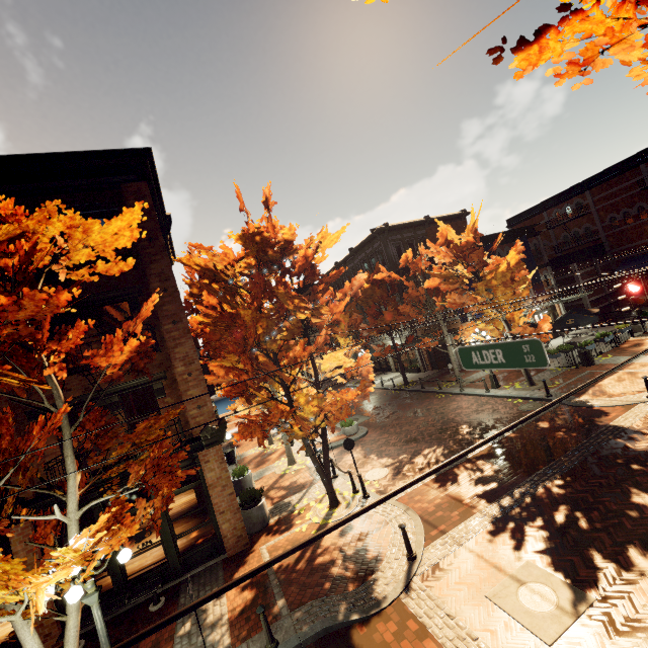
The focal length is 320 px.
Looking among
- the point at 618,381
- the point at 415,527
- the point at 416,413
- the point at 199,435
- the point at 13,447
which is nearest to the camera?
the point at 13,447

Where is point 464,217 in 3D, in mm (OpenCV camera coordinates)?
(14986, -11415, 34625)

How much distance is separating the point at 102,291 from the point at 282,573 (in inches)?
403

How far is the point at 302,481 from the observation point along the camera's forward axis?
48.0 ft

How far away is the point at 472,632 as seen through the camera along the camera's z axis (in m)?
5.97

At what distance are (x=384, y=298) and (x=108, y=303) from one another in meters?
19.0

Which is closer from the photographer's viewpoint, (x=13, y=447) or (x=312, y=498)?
(x=13, y=447)

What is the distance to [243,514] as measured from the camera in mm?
11383

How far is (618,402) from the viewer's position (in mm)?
12953

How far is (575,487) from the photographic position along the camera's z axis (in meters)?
8.93

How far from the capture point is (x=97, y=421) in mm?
8461

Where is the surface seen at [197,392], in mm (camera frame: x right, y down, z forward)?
(-4280, 2320, 11000)

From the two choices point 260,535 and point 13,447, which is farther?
point 260,535

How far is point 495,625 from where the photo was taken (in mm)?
5980

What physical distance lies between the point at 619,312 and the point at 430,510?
29020 millimetres

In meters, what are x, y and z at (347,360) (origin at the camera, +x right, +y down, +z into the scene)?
(0.99, 1.54, 13.48)

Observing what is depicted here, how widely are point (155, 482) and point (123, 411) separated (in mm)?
4767

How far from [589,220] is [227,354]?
34.5 meters

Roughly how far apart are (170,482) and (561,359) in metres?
21.1

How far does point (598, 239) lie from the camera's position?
97.2 feet

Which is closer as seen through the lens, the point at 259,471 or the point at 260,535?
the point at 260,535

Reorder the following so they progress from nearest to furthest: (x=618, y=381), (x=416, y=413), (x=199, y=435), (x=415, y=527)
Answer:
(x=415, y=527)
(x=199, y=435)
(x=618, y=381)
(x=416, y=413)

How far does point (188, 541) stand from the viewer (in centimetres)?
1230
